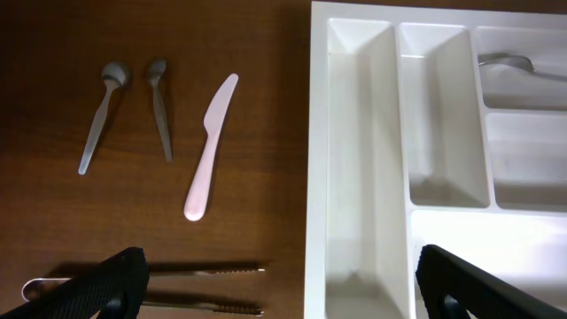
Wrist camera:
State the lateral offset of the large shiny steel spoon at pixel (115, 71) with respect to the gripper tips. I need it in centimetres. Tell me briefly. Just about 19.5 cm left.
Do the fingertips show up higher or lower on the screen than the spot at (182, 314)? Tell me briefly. The fingertips are higher in the photo.
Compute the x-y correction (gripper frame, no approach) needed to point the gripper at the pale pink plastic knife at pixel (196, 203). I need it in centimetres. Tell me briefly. It's 9.1 cm left and 10.1 cm down.
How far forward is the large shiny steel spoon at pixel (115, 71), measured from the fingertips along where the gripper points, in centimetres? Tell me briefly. About 27.2 cm, forward only.
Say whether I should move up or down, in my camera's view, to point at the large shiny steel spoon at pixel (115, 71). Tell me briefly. Up in the wrist-cam view.
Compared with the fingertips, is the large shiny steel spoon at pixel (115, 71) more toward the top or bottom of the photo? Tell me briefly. The large shiny steel spoon at pixel (115, 71) is closer to the top edge than the fingertips.
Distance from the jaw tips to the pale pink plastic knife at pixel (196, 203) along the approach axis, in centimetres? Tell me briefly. Roughly 18.0 cm ahead of the tips.
